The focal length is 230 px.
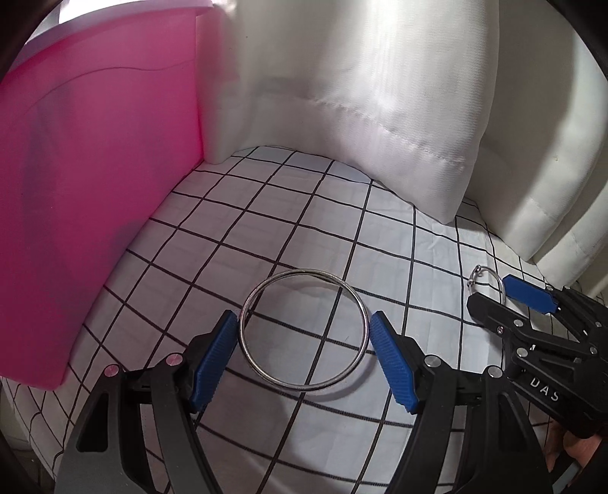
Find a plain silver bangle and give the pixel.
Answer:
(304, 331)

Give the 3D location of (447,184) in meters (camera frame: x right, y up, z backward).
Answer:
(0.116, 0.056, -0.157)

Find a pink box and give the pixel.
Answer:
(87, 198)

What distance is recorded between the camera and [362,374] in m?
0.12

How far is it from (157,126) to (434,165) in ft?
0.74

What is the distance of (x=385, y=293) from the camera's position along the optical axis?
0.490 ft

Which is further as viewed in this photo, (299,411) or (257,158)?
(257,158)

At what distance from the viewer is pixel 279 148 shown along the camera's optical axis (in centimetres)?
25.4

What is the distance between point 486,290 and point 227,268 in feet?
0.68

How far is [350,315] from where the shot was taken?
139mm

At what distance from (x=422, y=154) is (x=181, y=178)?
227 millimetres

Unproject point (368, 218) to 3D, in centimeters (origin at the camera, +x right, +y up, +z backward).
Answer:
(5.4, 3.0, -19.0)

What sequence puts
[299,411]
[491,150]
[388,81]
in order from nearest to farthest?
[299,411]
[388,81]
[491,150]

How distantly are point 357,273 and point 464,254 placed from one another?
10.8cm

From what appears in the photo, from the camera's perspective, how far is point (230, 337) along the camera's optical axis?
0.10 meters

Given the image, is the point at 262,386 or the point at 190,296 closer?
the point at 262,386

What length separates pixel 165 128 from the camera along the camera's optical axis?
0.15 meters

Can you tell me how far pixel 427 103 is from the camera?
0.389 feet

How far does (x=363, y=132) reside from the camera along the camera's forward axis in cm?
18.8
